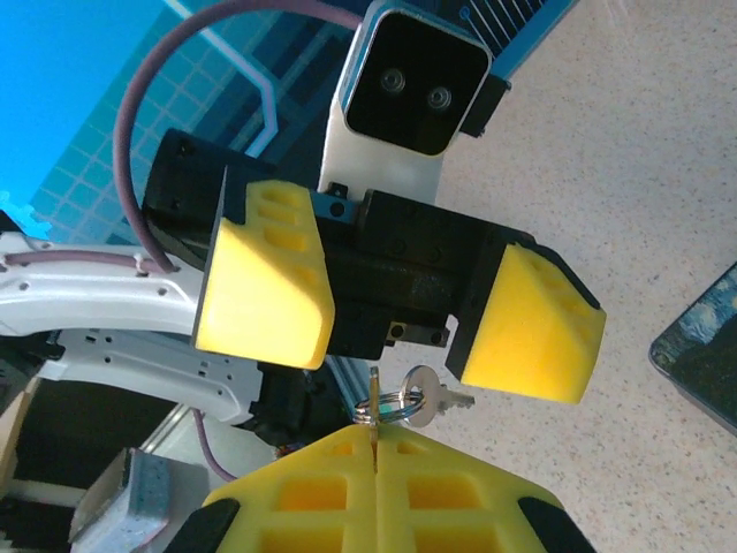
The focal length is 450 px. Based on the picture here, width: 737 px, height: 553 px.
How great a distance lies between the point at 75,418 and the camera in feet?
6.290

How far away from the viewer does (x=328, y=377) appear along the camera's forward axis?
0.646 metres

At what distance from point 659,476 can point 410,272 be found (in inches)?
12.00

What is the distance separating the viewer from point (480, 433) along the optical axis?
0.458 m

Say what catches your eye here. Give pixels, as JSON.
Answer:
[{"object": "ring", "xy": [392, 398]}]

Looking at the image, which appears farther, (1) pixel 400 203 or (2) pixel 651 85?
(2) pixel 651 85

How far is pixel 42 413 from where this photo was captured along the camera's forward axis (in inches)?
73.49

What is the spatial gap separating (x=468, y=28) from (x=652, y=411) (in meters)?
0.624

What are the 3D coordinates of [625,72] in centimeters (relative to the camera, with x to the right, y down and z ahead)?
(31.5, -25.8, 54.9)

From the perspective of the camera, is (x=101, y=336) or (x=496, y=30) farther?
(x=496, y=30)

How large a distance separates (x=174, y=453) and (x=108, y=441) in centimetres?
140.3

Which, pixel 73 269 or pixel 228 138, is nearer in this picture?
pixel 73 269

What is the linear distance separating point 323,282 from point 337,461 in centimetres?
4.0

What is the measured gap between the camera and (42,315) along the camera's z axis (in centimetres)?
31.3

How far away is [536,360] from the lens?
141 mm

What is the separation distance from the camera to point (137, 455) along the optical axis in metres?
0.776

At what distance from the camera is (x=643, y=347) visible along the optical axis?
394mm

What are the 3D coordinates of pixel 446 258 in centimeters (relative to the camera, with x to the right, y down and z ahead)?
(3.1, -0.9, 18.5)
